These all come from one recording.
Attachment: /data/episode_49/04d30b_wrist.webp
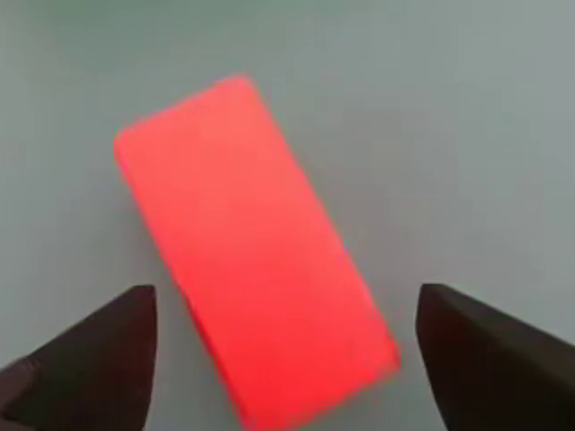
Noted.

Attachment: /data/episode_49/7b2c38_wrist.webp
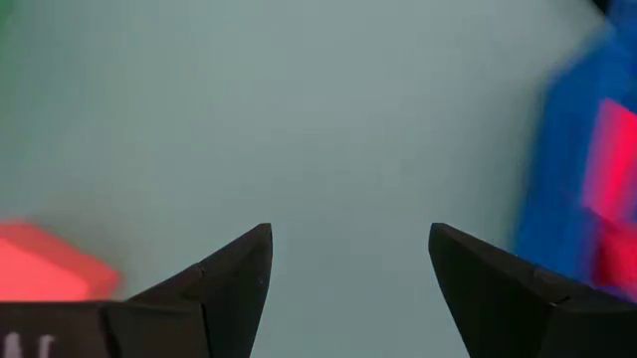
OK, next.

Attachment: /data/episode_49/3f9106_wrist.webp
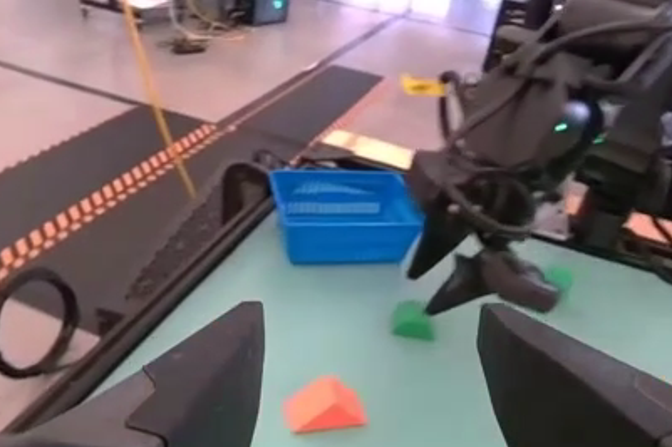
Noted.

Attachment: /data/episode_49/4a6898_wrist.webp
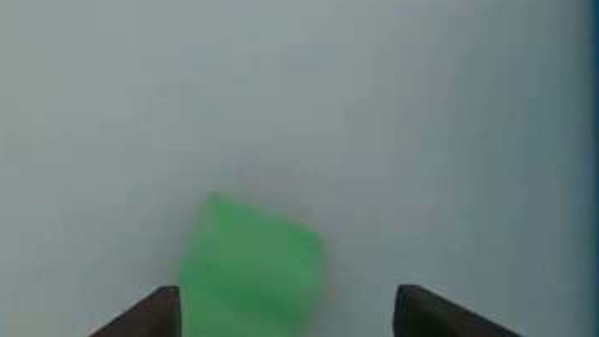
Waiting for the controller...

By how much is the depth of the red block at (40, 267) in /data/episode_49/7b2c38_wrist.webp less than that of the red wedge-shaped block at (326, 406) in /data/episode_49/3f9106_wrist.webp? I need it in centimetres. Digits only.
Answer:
25.1
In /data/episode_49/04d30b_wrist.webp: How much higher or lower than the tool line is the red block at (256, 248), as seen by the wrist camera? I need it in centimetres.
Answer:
1.3 up
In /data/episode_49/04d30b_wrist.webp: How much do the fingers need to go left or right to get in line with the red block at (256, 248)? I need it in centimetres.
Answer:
0.6 to the left
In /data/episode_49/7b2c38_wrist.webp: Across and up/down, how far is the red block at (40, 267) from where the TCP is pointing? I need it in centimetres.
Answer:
13.7 to the left, 3.1 down
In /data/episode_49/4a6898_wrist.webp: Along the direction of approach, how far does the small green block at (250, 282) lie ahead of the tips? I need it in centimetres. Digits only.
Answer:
3.0
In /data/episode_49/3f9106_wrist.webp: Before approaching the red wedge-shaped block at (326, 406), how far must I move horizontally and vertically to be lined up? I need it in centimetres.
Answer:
0.7 to the left, 19.3 down
